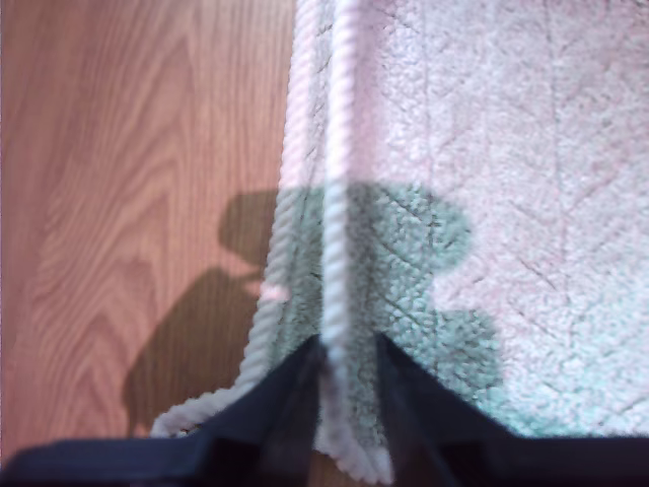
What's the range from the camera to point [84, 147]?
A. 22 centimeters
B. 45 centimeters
A
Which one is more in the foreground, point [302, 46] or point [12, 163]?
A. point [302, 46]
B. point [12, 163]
A
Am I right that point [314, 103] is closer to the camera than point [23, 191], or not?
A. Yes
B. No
A
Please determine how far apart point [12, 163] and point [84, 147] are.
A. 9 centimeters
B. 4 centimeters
B
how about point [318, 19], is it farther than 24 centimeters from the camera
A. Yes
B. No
B
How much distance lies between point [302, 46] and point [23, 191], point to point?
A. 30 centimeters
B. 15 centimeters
B
